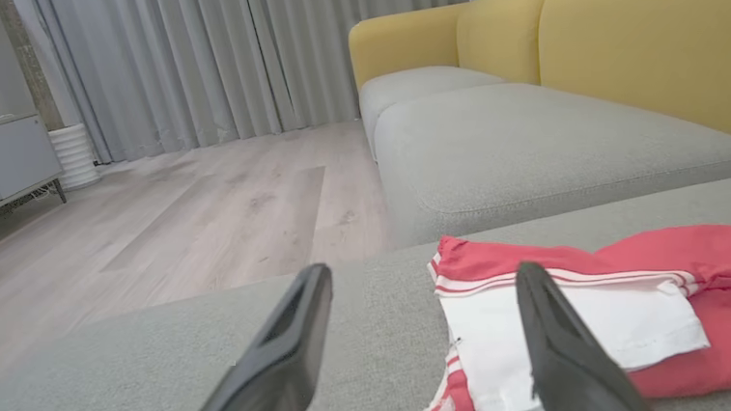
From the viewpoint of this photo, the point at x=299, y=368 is 0.08 m away.
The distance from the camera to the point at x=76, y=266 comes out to 1.74 m.
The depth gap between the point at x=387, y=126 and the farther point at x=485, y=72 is 0.89 m.
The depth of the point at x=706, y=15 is 0.79 m.
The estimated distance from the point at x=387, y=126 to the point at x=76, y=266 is 1.22 m.
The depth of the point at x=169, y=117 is 3.68 m.
